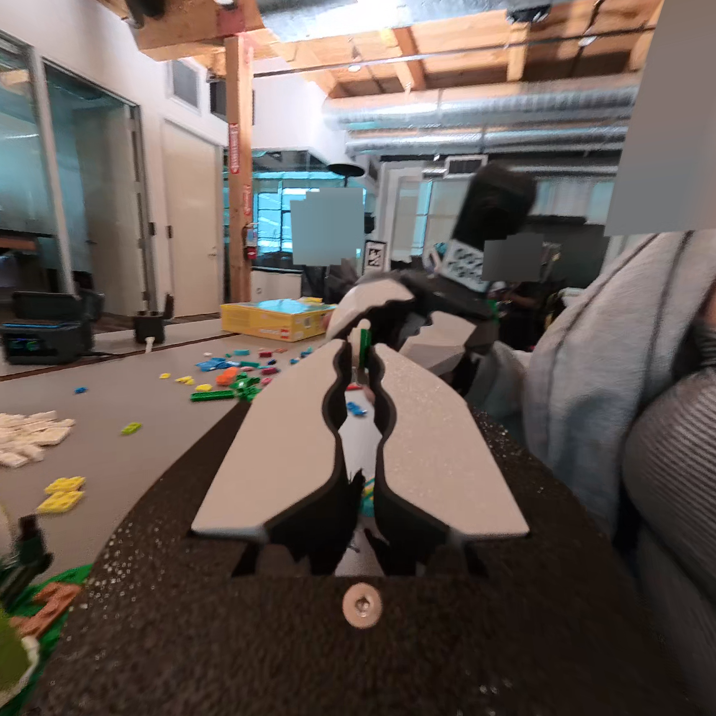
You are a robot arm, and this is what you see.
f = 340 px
distance from camera to the surface at (19, 252) (feet): 10.7
range to the surface at (611, 8) (feet): 10.7
farther one between the surface at (129, 80) and the surface at (474, 151): surface at (474, 151)
3D distance between the surface at (291, 111) and the surface at (188, 28) (feet): 4.6
the surface at (474, 151) to the surface at (19, 252) straight line (feet): 18.6
the surface at (291, 111) depth from viewpoint (feet): 15.3
the surface at (149, 17) distance from the surface at (611, 8) (feet): 14.8
the surface at (149, 17) depth value (feet): 11.9
